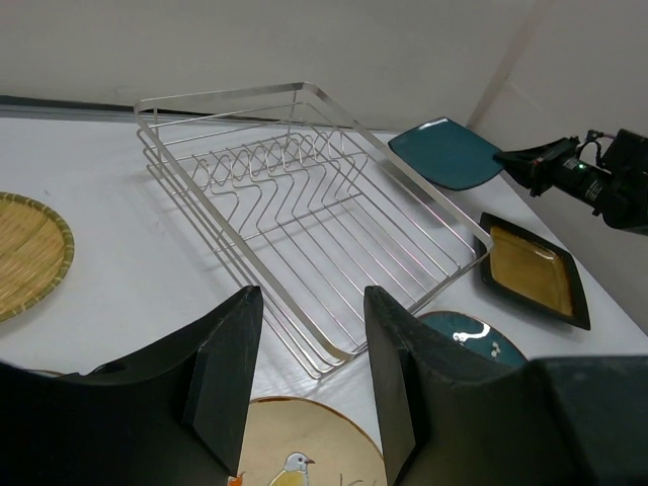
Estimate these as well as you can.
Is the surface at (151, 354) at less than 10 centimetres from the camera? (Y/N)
Y

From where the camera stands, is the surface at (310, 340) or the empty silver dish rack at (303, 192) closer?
surface at (310, 340)

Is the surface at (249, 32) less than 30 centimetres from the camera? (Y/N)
N

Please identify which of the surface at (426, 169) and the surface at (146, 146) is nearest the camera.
surface at (146, 146)

